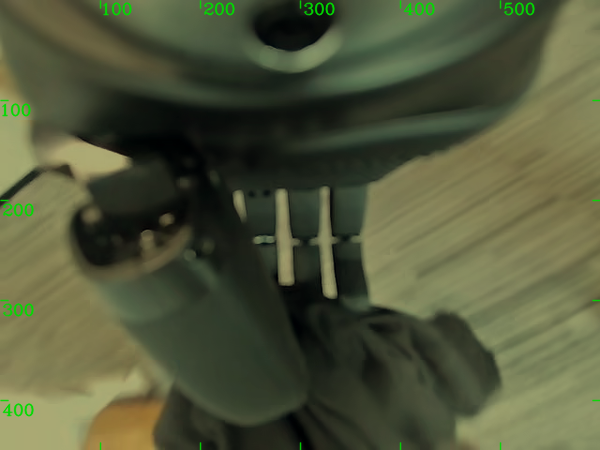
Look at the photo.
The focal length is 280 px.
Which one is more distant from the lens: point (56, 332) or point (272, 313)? Point (56, 332)
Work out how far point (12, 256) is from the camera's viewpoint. 1274 mm
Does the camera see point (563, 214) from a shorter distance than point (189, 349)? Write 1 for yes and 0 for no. 0
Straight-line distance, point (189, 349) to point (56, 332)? 1221 mm
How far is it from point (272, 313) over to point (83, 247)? 53 mm
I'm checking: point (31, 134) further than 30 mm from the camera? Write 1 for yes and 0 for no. 1
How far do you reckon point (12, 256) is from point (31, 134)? 1732 mm
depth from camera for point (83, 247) 69 mm
